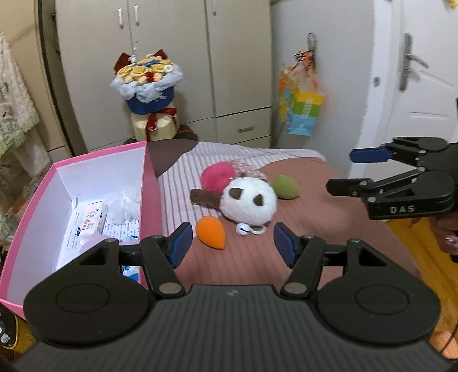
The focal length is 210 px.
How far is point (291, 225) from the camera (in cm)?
33.0
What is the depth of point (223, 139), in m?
1.210
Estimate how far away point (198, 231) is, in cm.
29.6
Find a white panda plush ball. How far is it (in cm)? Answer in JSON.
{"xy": [248, 199], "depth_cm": 29.7}
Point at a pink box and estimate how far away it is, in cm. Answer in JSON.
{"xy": [93, 176], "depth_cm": 34.5}
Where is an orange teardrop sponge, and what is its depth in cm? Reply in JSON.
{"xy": [210, 233], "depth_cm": 29.0}
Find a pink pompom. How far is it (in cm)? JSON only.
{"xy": [217, 176], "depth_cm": 34.9}
